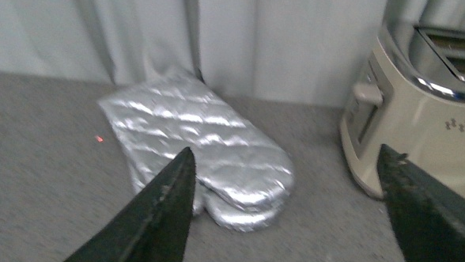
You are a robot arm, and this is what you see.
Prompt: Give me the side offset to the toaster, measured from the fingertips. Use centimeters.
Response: right by 16.1 cm

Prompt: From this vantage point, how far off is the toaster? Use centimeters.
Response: 30.5 cm

